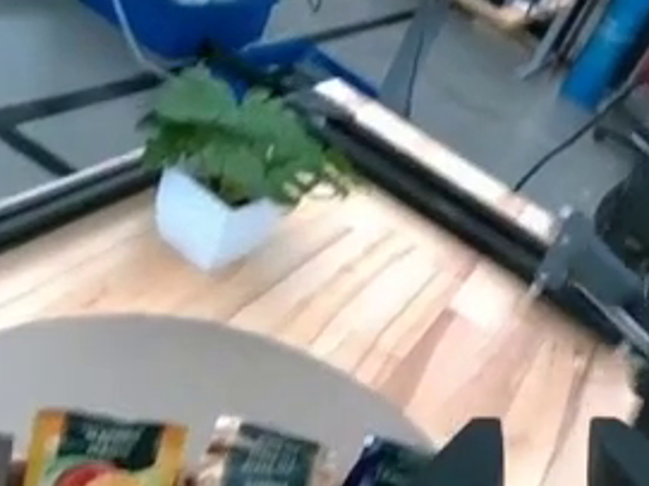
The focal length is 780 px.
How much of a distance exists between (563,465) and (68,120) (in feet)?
6.60

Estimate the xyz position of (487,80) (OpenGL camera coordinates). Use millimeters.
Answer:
(833, 827, -3954)

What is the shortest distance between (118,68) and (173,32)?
215 mm

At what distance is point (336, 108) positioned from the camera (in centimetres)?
88.9

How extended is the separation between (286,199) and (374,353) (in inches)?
5.52

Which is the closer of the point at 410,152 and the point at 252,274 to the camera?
the point at 252,274

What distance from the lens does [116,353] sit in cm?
51.2

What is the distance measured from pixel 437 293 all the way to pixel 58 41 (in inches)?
87.77

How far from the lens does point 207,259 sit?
1.969 ft

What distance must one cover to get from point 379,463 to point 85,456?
0.471ft

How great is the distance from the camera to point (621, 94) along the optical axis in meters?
3.94

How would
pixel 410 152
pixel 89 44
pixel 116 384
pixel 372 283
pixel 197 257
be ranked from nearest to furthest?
1. pixel 116 384
2. pixel 197 257
3. pixel 372 283
4. pixel 410 152
5. pixel 89 44

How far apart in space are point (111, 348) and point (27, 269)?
3.25 inches

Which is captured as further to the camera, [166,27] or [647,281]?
[166,27]

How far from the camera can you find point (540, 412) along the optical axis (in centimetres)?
61.1

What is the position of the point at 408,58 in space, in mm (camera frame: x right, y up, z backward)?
(260, 550, -2385)

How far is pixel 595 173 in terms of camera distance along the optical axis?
136.97 inches

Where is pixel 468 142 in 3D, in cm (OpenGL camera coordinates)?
(60.1, 41.8, -322.7)

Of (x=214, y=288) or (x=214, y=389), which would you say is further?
(x=214, y=288)

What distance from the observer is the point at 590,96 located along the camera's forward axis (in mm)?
4108

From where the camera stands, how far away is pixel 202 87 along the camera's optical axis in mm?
552

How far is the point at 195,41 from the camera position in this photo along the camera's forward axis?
2.77 metres

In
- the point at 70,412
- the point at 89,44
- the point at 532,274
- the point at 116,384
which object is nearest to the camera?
the point at 70,412
